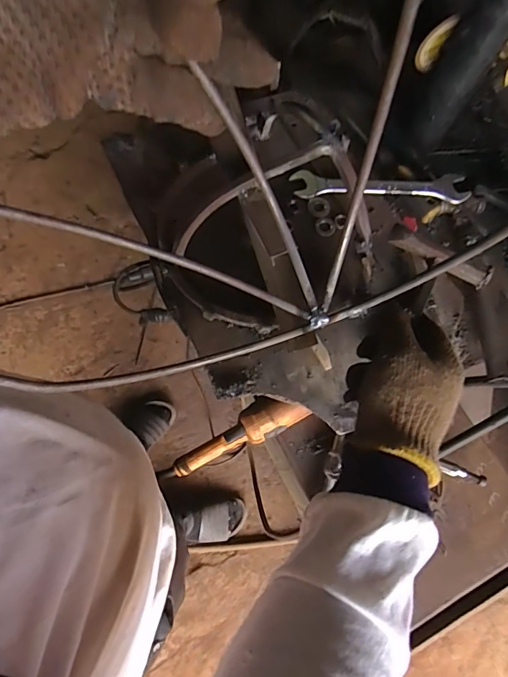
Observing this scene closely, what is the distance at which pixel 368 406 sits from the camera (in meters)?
0.32

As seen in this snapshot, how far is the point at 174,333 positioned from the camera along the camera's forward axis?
4.247 feet

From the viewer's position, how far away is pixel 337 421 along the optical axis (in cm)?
44.0

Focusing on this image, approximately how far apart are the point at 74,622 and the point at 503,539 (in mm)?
684

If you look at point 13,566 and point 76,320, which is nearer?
point 13,566

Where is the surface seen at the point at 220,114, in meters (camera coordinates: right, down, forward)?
(-0.016, -0.106, 0.203)

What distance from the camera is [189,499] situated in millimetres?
1133

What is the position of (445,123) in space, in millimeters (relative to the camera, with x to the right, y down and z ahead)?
(232, -260, 521)

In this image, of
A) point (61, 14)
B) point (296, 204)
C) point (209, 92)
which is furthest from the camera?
point (296, 204)

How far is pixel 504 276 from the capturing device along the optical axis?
530 mm

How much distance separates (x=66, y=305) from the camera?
4.474 ft

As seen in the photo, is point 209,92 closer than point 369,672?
Yes

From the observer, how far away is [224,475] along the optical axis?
1.20 meters

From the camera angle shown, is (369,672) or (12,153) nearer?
(369,672)

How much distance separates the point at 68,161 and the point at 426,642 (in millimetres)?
1753

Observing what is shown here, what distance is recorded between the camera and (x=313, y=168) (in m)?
0.52

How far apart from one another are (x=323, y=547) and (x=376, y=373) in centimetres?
12.7

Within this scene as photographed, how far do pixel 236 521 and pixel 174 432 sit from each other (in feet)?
1.00

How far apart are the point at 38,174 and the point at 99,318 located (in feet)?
1.74

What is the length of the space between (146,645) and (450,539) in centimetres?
49.8

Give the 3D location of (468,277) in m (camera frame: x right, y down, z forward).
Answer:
(0.202, -0.057, 0.405)

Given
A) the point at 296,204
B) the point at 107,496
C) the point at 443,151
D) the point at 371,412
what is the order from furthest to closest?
the point at 443,151 → the point at 296,204 → the point at 371,412 → the point at 107,496

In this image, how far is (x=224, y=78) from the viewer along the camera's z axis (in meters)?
0.18
